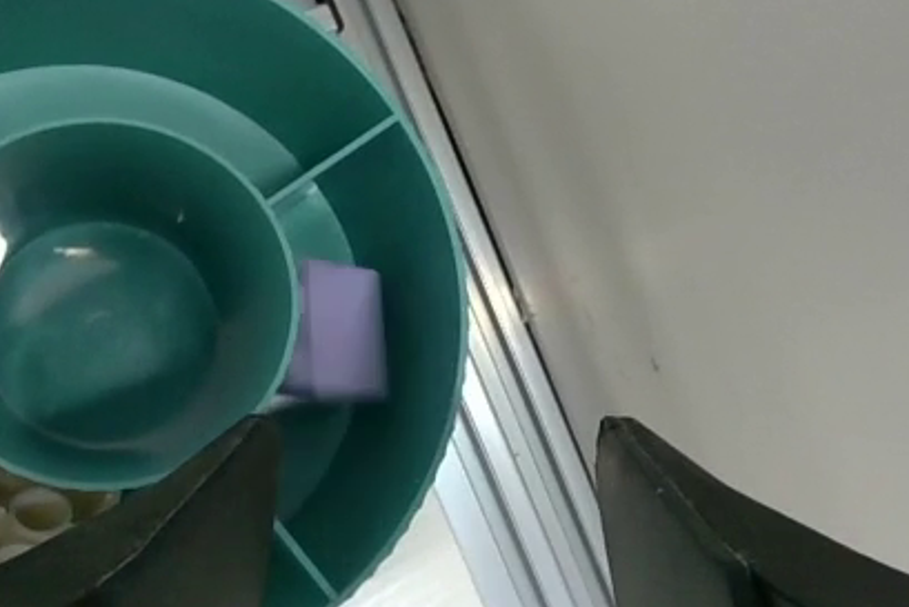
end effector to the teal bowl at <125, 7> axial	4in
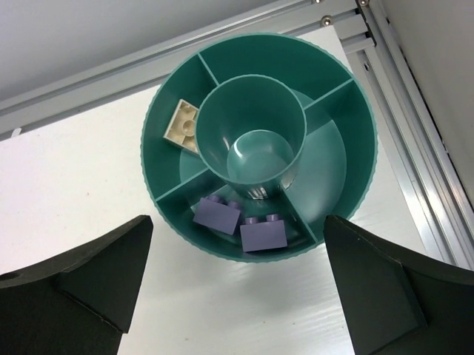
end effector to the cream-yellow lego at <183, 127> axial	4in
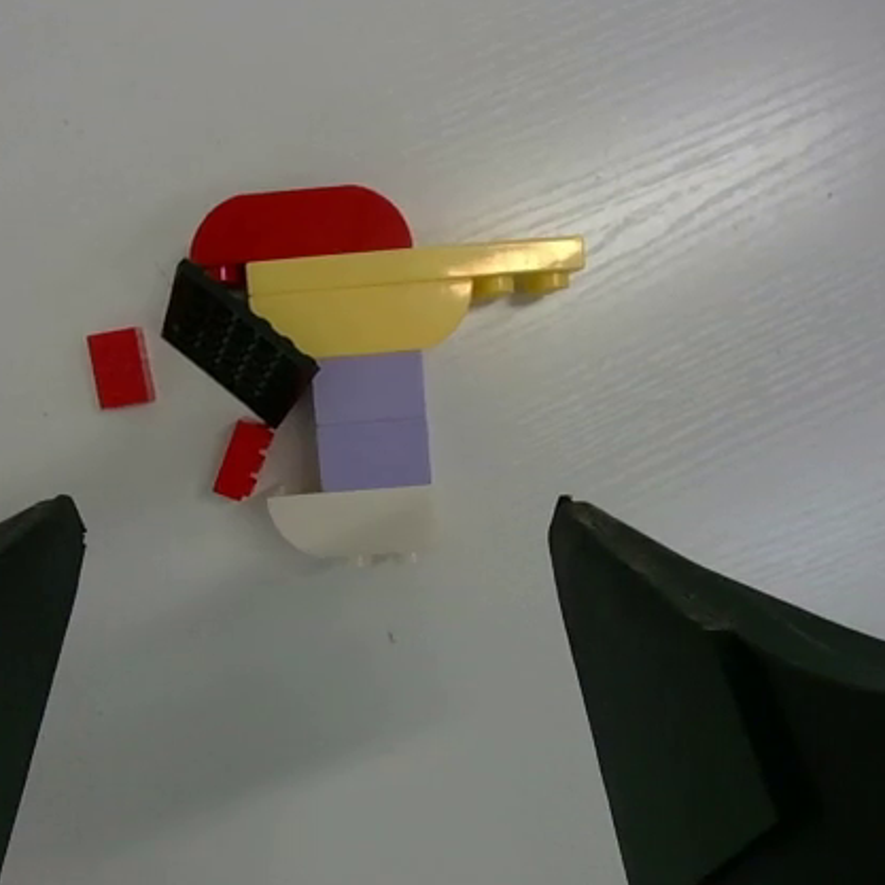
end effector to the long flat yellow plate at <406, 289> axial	4in
